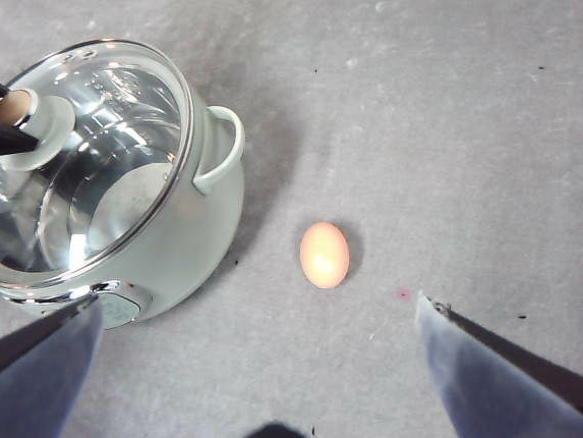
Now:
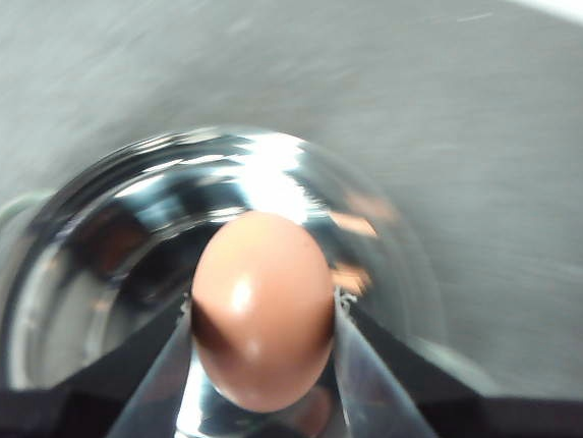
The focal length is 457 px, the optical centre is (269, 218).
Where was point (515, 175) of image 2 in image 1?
[294, 33]
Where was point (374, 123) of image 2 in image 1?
[195, 46]
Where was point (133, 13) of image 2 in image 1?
[13, 57]
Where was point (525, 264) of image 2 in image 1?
[313, 81]
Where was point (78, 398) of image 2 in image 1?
on the gripper
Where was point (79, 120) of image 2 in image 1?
out of view
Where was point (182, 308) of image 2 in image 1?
on the gripper
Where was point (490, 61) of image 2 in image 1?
out of view
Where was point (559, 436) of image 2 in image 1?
on the gripper
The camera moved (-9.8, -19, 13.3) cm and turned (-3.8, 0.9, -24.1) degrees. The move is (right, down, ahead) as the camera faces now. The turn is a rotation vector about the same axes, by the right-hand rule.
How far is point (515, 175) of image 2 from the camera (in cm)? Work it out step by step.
Match in image 1: (294, 33)
Lens distortion: small
Without the rotation = (294, 33) rotated by (3.8, -0.9, 24.1) degrees = (369, 24)
Parallax in y = 24 - 175 = -151 px
Pixels from centre = 24 - 218 = -194 px
Depth = (focal length * move down - pixels from centre * move ahead) / parallax = (457 * (-19) - (-194) * 13.3) / (-151) = (-8683 - (-2580.2)) / (-151) = -6102.8 / (-151) = 40.4 cm
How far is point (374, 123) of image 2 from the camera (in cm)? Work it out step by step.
Match in image 1: (195, 46)
Lens distortion: small
Without the rotation = (195, 46) rotated by (3.8, -0.9, 24.1) degrees = (271, -6)
Parallax in y = -6 - 123 = -129 px
Pixels from centre = -6 - 218 = -224 px
Depth = (focal length * move down - pixels from centre * move ahead) / parallax = (457 * (-19) - (-224) * 13.3) / (-129) = (-8683 - (-2979.2)) / (-129) = -5703.8 / (-129) = 44.2 cm
